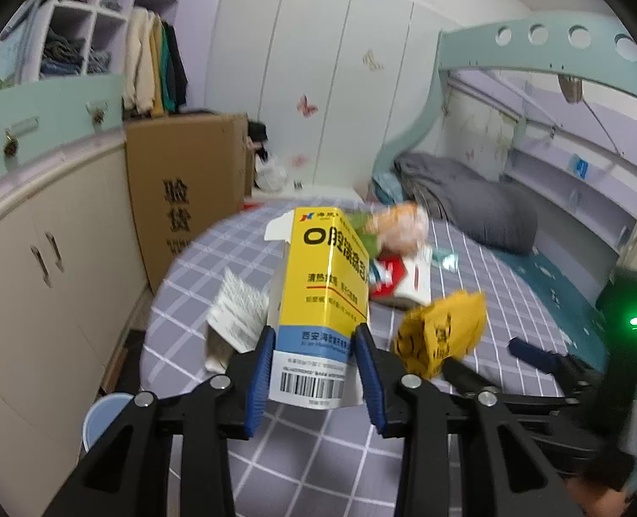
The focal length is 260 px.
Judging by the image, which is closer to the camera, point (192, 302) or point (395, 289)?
point (192, 302)

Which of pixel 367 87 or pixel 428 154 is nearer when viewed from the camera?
pixel 367 87

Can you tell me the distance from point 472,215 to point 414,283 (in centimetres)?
108.9

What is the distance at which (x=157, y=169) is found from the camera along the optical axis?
797mm

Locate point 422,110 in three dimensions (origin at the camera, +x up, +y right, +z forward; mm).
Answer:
(995, 699, 1443)

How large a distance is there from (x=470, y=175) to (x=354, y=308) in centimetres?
170.9

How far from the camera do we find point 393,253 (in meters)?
0.30

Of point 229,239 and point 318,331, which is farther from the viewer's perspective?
point 229,239

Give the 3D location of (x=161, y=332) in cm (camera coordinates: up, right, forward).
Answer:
(-6.5, -14.1, 19.6)

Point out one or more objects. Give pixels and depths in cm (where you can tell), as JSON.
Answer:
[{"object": "yellow-and-blue medicine carton", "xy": [328, 297], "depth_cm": 10.6}, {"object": "red-and-white box", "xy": [400, 276], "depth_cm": 27.6}, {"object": "cardboard box", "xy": [184, 191], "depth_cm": 87.1}, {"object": "crumpled printed leaflet", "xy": [239, 314], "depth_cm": 17.5}, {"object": "yellow paper bag", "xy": [438, 335], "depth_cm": 18.1}, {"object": "pale blue bin", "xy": [100, 420]}]

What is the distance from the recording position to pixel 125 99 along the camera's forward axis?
0.70 m

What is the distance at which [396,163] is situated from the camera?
1555 mm

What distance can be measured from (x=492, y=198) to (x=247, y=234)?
1314mm

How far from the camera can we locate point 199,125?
2.431 ft

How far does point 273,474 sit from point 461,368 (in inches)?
5.38

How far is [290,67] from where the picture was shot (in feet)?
4.03

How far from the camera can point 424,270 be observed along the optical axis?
29.2cm

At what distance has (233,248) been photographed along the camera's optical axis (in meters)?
0.33
